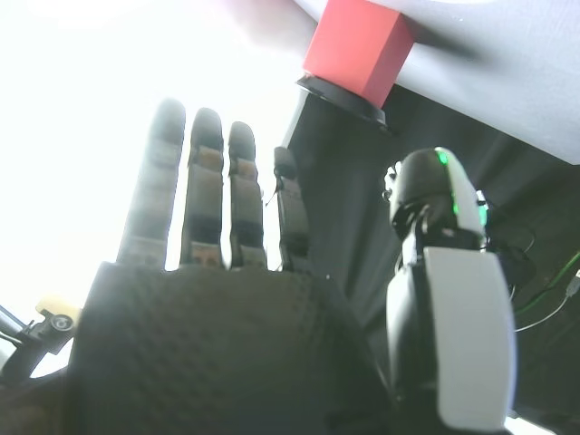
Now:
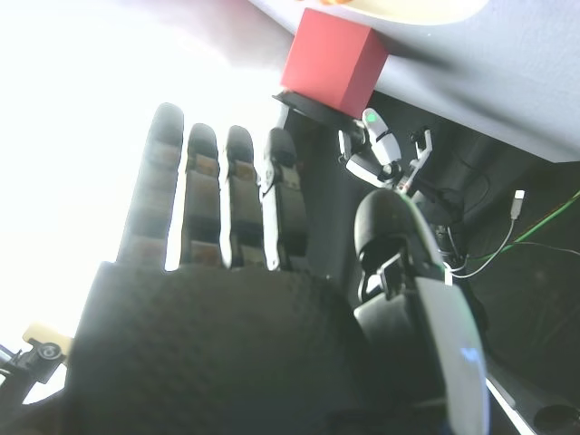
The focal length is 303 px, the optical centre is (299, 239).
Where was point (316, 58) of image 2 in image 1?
[341, 42]
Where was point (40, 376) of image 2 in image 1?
[51, 347]
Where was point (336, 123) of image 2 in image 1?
[359, 110]
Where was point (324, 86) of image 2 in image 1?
[348, 71]
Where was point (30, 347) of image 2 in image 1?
[42, 318]
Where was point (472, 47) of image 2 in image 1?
[506, 34]
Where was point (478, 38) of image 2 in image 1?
[514, 24]
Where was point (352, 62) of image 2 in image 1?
[377, 48]
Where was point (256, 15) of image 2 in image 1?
out of view
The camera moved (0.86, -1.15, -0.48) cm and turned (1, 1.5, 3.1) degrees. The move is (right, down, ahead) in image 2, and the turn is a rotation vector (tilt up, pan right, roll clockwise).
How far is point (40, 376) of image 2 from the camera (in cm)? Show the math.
Match in image 1: (51, 347)
Lens distortion: too large to triangulate
Depth ≈ 31.5 cm
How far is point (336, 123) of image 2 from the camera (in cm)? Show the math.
Match in image 1: (359, 110)
Lens distortion: small
Corrected for the turn = (359, 110) rotated by (-1, -1.5, -3.1) degrees = (344, 114)
Disparity in y = 114 - 123 = -9 px, too small to triangulate
Depth ≈ 43.0 cm
